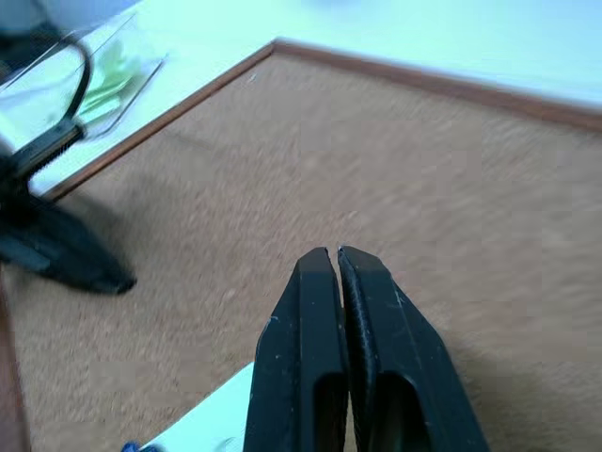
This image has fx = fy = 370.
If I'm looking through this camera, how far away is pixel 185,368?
147 millimetres
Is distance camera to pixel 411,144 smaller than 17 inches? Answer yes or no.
Yes
